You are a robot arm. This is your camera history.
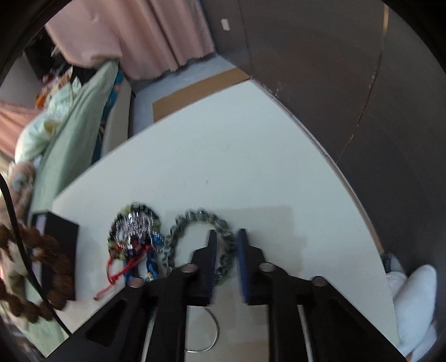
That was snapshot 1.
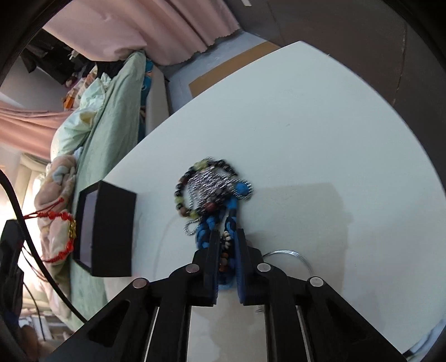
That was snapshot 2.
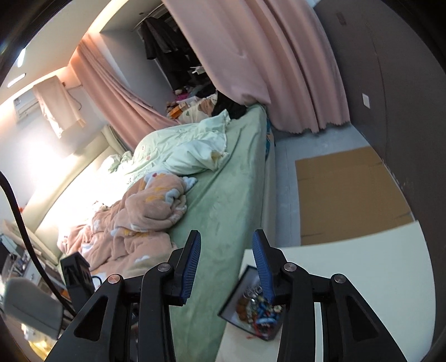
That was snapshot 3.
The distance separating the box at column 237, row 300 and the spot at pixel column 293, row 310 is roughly 283 millimetres.
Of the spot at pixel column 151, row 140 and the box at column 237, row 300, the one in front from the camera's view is the box at column 237, row 300.
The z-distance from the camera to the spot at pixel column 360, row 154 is 955 millimetres.
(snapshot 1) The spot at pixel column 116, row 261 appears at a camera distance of 143 millimetres.
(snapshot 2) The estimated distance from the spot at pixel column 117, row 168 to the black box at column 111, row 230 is 149 millimetres.
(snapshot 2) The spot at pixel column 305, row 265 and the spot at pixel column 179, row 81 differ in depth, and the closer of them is the spot at pixel column 305, row 265.
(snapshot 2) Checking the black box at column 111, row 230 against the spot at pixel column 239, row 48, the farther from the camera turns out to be the spot at pixel column 239, row 48.
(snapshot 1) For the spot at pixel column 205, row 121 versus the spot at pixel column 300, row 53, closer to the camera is the spot at pixel column 205, row 121.
